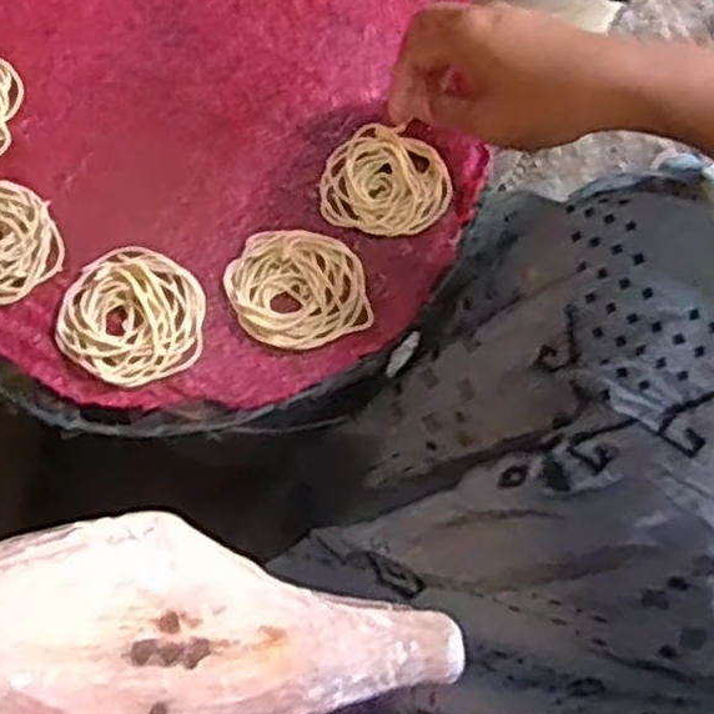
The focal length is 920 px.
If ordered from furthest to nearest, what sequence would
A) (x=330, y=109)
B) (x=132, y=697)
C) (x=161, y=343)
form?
(x=330, y=109), (x=161, y=343), (x=132, y=697)

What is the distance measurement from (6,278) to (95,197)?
6.5 cm

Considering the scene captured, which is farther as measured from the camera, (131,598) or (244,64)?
(244,64)

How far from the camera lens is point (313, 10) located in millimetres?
544

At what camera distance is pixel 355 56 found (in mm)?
539

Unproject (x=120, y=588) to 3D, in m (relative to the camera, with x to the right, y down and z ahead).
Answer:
(-0.064, 0.059, 0.261)

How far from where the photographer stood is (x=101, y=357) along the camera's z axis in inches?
18.48

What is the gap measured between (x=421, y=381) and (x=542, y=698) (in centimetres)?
16.4

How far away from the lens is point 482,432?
0.519 m

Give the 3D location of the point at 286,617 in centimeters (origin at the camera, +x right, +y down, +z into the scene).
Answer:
(-2.3, 7.6, 30.7)

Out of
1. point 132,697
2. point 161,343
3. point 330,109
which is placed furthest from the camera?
point 330,109

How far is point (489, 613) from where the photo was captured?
1.833 ft

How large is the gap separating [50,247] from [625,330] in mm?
296

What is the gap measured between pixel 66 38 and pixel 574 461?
376 millimetres

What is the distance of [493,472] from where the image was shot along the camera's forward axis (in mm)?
489

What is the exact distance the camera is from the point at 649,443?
442mm

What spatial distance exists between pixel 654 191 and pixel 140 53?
0.307 metres

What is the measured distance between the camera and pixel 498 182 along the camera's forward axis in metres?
0.969

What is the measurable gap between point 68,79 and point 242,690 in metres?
0.377

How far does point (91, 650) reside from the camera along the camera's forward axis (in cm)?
25.1

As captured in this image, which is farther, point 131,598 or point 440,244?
point 440,244

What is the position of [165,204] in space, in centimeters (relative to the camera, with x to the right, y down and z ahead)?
(-10.8, -8.7, 50.6)

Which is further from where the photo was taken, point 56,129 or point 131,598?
point 56,129
